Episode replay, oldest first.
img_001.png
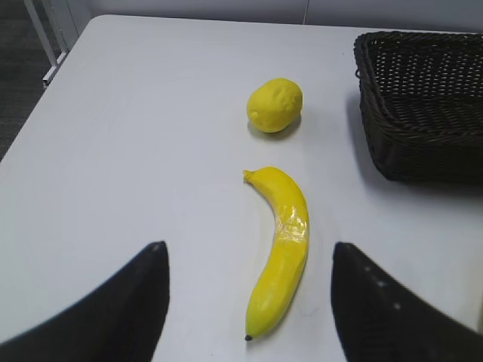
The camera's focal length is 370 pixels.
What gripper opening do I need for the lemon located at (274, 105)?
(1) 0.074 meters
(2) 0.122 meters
1
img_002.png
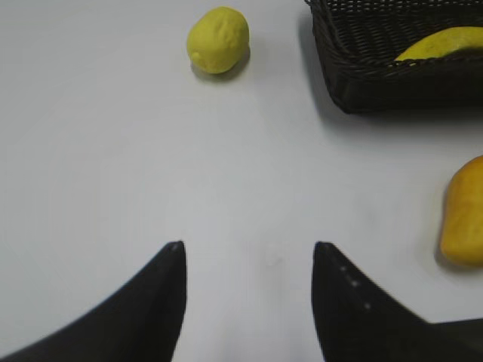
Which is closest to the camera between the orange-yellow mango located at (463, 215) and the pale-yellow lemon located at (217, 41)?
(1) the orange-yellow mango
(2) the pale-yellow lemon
1
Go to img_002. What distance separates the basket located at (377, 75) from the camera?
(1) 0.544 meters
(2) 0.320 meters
2
